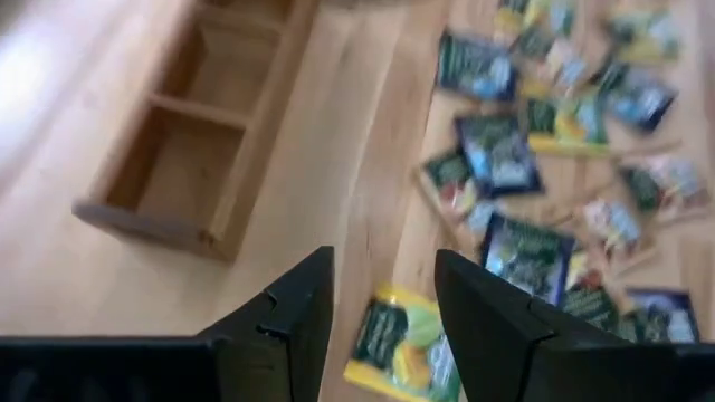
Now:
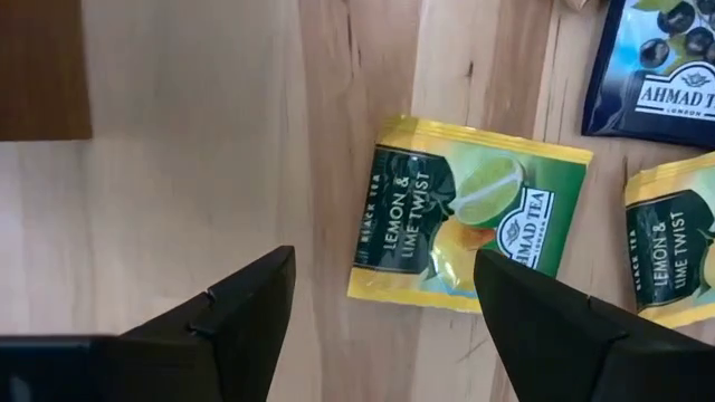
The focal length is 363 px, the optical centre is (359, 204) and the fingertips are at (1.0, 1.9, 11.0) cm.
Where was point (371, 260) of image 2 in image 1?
[360, 356]
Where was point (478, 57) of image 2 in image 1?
[424, 266]
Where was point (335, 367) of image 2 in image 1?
out of view
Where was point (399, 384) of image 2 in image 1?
out of view
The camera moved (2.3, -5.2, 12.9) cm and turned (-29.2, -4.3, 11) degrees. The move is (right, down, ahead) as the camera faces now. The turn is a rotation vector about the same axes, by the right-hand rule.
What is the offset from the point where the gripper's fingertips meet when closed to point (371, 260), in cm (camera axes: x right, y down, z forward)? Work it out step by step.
Match in image 1: (360, 356)
Lens distortion: small
Without the rotation = (360, 356) rotated by (29.2, 4.3, -11) degrees = (396, 159)
Shift in y = 159 - 260 = -101 px
Pixels from centre = 159 - 204 = -45 px
Depth = (focal length · move down - pixels from centre · move ahead) / shift = (363 · (-5.2) - (-45) · 12.9) / (-101) = (-1887.6 - (-580.5)) / (-101) = -1307.1 / (-101) = 12.9 cm
Right of the camera = (x - centre x) · depth / focal length = (371 - 359) · 12.9 / 363 = 0.4 cm
Down from the camera = (y - centre y) · depth / focal length = (260 - 204) · 12.9 / 363 = 2.0 cm
From the fingertips = (right, down, depth) - fingertips = (0.4, 2.0, 12.9) - (1.0, 1.9, 11.0) = (-0.6, 0.1, 1.9) cm
Between the fingers? no
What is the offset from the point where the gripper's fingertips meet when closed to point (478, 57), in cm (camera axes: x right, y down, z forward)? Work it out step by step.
Match in image 1: (424, 266)
Lens distortion: small
Without the rotation = (424, 266) rotated by (29.2, 4.3, -11) degrees = (450, 58)
Shift in x = 450 - 478 = -28 px
Pixels from centre = 450 - 359 = 91 px
Depth = (focal length · move right - pixels from centre · move ahead) / shift = (363 · 2.3 - 91 · 12.9) / (-28) = (834.9 - 1173.9) / (-28) = -339 / (-28) = 12.1 cm
Right of the camera = (x - centre x) · depth / focal length = (478 - 359) · 12.1 / 363 = 4.0 cm
Down from the camera = (y - centre y) · depth / focal length = (57 - 204) · 12.1 / 363 = -4.9 cm
From the fingertips = (right, down, depth) - fingertips = (4.0, -4.9, 12.1) - (1.0, 1.9, 11.0) = (3.0, -6.8, 1.1) cm
Between the fingers? no
